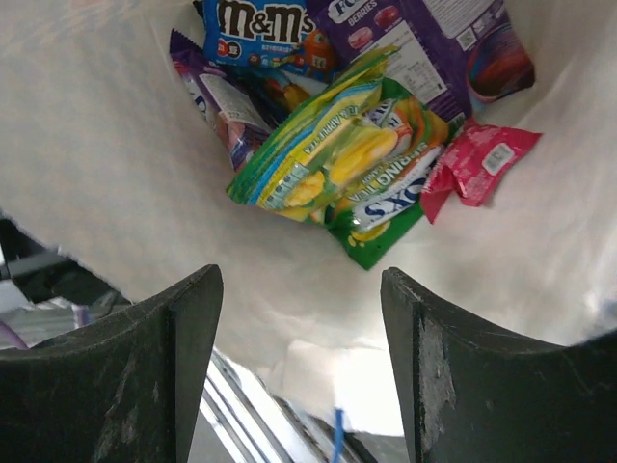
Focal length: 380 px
Along the tool axis, the purple packet at pixel (228,108) sits beyond the tool tip by 14.8 cm.
Only counting the approach direction, the blue packet at pixel (257,33) is forward of the fingertip plane by 20.8 cm.
Ignoring sideways offset, the small red packet at pixel (472,166) is ahead of the fingertips along the approach axis by 11.1 cm.
